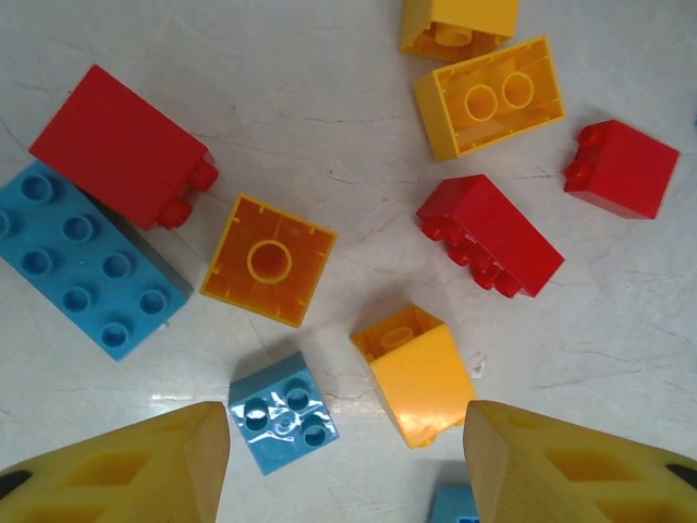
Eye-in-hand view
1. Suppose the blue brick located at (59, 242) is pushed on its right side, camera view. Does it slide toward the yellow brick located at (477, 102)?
no
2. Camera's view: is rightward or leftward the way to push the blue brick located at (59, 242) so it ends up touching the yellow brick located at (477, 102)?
rightward
